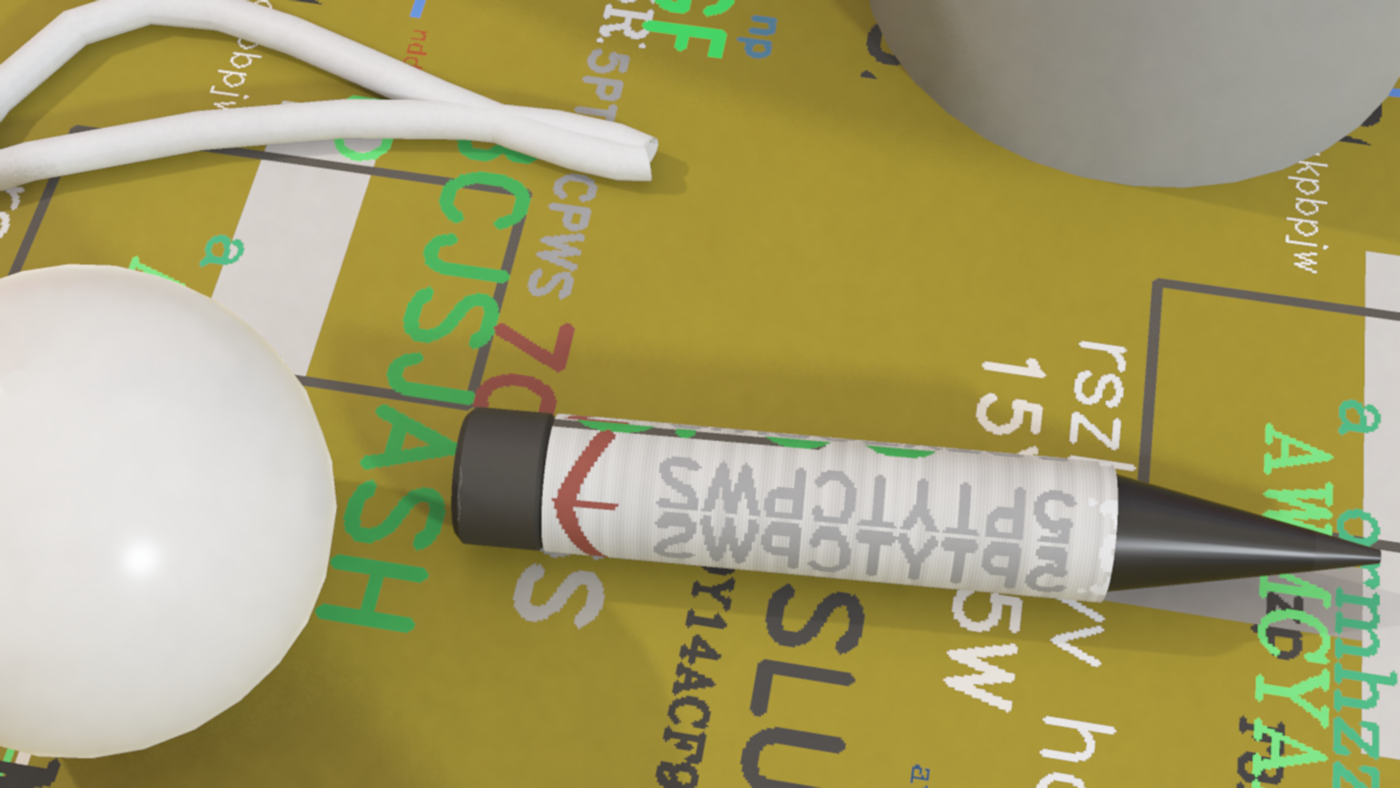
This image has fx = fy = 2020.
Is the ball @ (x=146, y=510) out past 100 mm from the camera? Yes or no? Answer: yes
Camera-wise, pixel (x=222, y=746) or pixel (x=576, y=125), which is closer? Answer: Pixel (x=222, y=746).
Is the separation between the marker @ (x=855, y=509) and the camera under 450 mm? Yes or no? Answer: yes
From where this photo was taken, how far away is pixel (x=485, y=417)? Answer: That's 254 mm.
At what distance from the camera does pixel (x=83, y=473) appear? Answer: That's 208 mm.
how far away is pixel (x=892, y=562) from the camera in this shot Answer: It's about 249 mm away.
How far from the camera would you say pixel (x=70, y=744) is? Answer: Depth: 221 mm.
